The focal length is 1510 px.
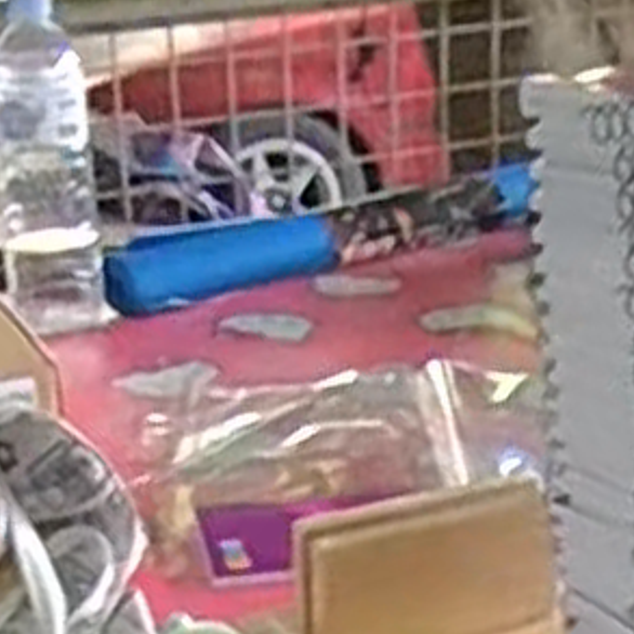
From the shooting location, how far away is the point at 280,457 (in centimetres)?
95.6

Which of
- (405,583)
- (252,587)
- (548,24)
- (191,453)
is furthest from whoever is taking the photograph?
(548,24)

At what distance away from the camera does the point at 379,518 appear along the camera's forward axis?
0.69 meters

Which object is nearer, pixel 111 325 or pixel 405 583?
pixel 405 583

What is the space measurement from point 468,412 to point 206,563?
1.017ft

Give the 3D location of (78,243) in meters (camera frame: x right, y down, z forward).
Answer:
(-0.193, -0.060, 1.223)

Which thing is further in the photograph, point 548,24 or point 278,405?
point 548,24

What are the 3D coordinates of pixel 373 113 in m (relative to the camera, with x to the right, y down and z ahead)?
(0.054, -0.200, 1.525)

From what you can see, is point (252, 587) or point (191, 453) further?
point (191, 453)

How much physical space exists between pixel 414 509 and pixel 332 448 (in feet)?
0.89

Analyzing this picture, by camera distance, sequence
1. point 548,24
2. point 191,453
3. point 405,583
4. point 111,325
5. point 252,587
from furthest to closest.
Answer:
1. point 548,24
2. point 111,325
3. point 191,453
4. point 252,587
5. point 405,583

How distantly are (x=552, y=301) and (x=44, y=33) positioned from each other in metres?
0.69

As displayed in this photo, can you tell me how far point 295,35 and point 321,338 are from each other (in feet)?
1.32

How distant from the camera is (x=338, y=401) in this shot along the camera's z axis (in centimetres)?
103.0

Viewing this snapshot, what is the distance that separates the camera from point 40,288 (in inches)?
47.72

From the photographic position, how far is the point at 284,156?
4.817ft

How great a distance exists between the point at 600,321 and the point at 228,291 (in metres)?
0.72

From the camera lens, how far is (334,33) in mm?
1481

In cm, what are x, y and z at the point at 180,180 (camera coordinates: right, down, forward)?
(-14.4, -14.3, 159.5)

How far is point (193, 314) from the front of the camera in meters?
1.24

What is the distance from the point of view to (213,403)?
102.7 centimetres

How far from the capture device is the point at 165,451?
0.97 m

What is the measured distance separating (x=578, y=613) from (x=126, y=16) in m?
0.87
